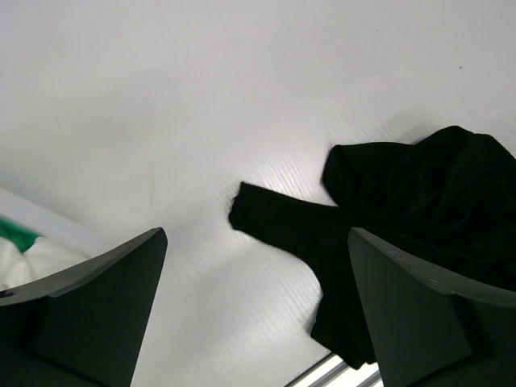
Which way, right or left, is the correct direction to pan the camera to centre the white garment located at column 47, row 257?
left
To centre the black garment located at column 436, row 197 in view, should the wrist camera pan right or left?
right
